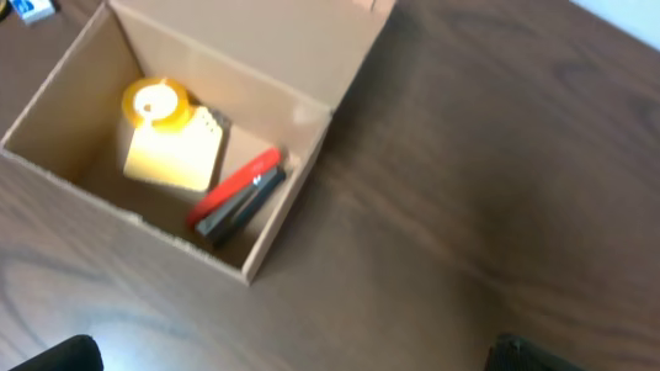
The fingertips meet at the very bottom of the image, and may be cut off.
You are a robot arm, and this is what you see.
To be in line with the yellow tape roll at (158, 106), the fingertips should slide 120 mm left.
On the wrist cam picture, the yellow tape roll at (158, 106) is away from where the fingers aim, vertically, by 15 mm up.
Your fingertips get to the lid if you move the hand 6 mm right, 71 mm up and 263 mm forward.
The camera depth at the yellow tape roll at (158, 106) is 358 mm.
